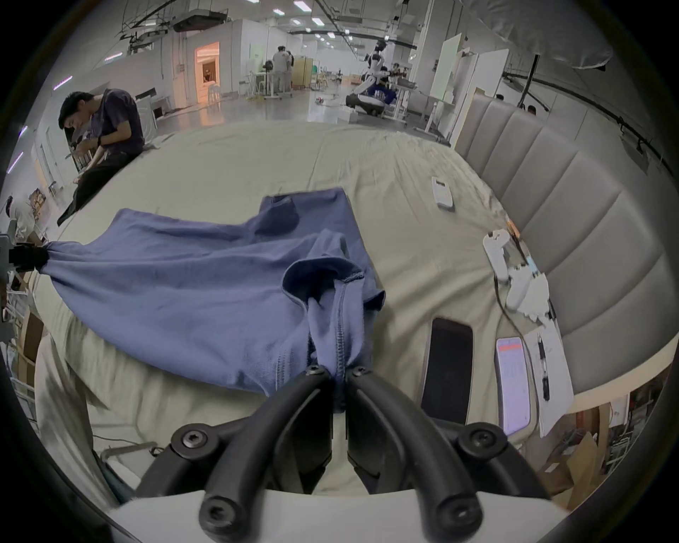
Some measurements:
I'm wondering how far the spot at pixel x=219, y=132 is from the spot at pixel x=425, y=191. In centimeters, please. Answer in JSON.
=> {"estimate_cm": 88.0}
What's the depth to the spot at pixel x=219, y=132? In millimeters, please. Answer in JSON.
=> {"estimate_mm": 646}
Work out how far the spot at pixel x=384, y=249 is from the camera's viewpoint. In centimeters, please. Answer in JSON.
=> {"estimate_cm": 33.0}
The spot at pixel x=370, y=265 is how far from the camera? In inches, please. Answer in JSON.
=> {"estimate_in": 11.8}
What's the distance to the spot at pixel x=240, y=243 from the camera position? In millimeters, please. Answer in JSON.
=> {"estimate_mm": 286}
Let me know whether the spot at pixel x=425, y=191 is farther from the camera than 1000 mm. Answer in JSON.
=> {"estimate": false}
